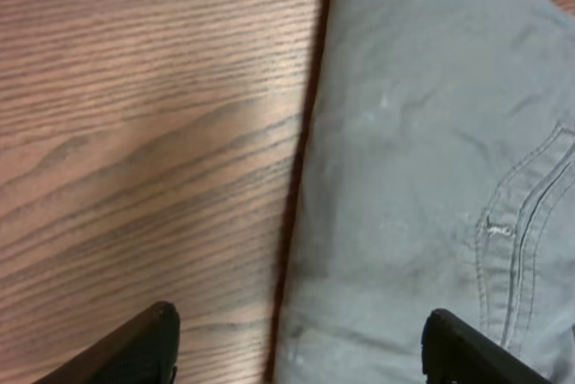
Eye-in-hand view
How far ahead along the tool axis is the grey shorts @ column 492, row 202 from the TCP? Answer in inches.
6
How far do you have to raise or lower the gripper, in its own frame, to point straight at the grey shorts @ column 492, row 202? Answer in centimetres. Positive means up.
-5
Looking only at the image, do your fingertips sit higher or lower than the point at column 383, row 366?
higher
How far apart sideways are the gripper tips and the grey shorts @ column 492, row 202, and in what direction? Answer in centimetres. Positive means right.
12
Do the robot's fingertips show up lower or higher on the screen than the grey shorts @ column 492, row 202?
lower
